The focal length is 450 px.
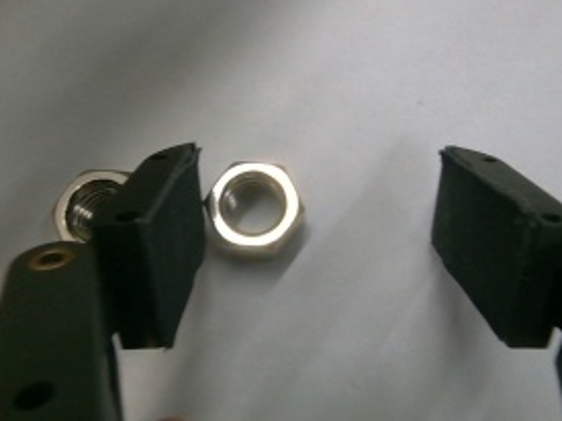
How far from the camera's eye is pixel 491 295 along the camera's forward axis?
78 millimetres

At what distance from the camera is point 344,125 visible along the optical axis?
11.9 cm

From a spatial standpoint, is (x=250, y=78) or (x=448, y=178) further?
(x=250, y=78)

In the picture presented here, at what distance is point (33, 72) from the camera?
0.128 m

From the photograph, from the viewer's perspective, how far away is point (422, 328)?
103mm

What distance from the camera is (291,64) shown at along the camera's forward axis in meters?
0.125

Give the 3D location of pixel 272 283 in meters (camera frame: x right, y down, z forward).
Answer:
(-0.002, 0.018, 0.108)

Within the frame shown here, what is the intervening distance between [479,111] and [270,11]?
6.6 centimetres

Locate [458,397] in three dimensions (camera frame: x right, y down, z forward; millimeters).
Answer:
(41, 43, 99)

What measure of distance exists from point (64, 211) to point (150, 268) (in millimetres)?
44

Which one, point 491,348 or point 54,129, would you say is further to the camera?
point 54,129

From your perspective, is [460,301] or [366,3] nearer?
[460,301]

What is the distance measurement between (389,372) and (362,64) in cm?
8.2

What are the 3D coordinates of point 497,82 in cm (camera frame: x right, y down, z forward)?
(6.0, -3.5, 12.1)

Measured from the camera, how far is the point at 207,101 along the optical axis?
123 millimetres

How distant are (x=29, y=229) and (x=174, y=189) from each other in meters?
0.056

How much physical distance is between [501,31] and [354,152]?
0.188ft

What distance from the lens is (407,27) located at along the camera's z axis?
0.127 metres

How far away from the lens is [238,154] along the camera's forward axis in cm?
11.8

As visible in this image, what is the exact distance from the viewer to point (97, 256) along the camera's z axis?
0.229 feet

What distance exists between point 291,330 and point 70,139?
0.254 ft
